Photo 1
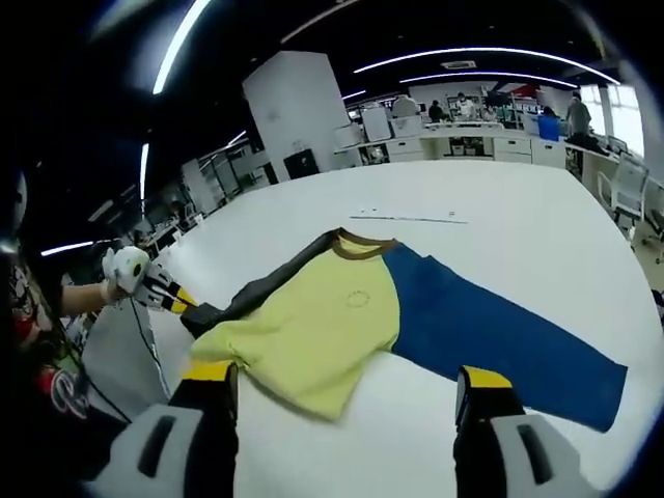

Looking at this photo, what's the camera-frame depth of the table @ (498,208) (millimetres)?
399 millimeters.
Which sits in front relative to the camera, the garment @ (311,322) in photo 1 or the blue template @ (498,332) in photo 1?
The blue template.
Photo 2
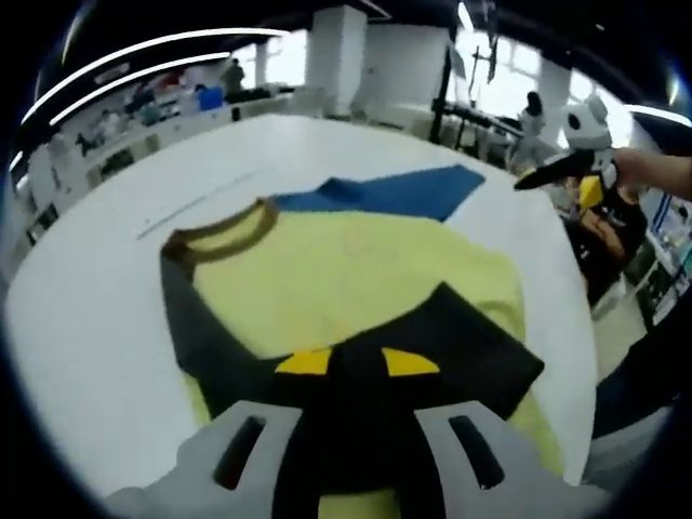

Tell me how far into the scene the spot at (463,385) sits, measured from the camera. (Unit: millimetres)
106 millimeters.
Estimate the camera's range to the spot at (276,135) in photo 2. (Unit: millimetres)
560 millimeters.
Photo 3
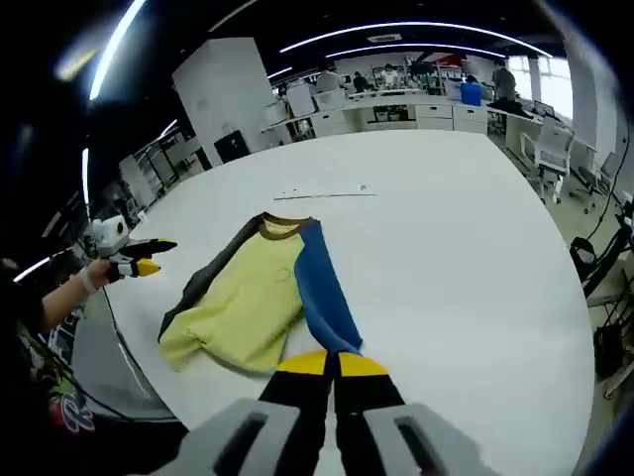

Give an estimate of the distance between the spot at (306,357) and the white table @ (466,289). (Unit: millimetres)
249 millimeters.
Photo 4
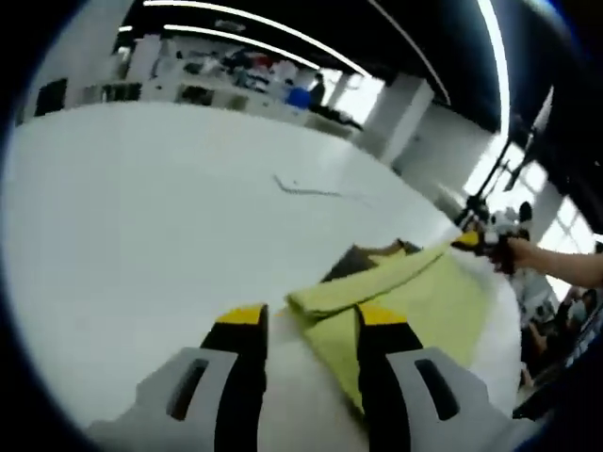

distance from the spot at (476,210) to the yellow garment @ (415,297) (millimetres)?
847 millimeters.
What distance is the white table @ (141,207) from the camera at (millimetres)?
160 millimeters.
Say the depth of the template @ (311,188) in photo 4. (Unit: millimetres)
352 millimeters.
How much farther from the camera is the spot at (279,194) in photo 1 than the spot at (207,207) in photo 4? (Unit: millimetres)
947 millimeters.
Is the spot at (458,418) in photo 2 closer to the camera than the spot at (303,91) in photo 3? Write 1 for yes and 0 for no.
1
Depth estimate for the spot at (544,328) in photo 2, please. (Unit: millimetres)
162 millimeters.
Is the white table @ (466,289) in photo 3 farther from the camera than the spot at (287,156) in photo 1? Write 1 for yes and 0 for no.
0
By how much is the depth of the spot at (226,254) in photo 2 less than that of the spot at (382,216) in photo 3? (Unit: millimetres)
199 millimeters.
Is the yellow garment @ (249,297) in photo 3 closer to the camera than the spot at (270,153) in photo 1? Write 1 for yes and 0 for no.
1
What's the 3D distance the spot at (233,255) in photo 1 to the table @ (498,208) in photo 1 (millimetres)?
729 millimeters.
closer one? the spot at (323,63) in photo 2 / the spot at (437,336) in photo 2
The spot at (437,336) in photo 2.
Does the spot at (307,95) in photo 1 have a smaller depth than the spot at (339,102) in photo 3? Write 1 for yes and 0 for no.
0
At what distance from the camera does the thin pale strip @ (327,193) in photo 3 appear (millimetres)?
512 millimeters.
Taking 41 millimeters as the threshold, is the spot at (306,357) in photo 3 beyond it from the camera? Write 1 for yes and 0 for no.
1
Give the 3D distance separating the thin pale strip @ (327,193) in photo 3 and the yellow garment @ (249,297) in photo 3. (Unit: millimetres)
319 millimeters.
